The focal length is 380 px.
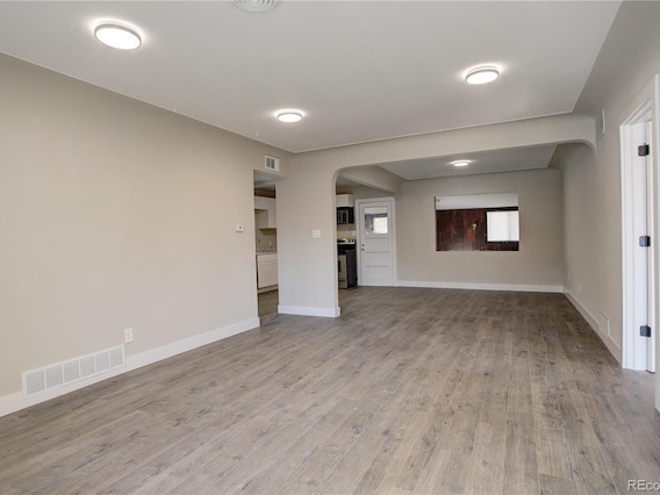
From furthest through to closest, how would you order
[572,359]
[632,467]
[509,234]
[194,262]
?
1. [509,234]
2. [194,262]
3. [572,359]
4. [632,467]

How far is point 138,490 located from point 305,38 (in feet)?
8.78

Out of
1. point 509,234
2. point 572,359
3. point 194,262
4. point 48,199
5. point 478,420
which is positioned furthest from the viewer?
point 509,234

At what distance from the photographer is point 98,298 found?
3.17 meters

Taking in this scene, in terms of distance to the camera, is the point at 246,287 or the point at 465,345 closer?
the point at 465,345

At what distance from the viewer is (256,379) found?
3174 millimetres

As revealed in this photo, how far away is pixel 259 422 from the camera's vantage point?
2.42m

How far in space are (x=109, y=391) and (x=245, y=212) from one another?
2580 mm

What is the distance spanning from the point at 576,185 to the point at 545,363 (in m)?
3.20

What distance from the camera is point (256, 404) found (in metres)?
2.68

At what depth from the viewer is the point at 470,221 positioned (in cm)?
828

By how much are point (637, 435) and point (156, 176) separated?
4.18 m

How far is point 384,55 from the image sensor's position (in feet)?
8.79

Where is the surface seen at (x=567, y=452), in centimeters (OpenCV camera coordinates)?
(125, 108, 198)

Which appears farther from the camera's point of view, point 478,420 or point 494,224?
point 494,224

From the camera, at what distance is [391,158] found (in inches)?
200

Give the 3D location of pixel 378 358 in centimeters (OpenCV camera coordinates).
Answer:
(47, 107, 365)

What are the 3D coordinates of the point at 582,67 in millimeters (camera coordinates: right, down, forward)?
(1970, -1397, 2932)

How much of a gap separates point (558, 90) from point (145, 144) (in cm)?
384

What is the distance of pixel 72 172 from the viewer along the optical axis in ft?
9.89

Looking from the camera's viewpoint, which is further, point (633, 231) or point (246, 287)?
point (246, 287)

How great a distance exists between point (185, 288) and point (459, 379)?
111 inches

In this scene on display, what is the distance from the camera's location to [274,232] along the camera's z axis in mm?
9443
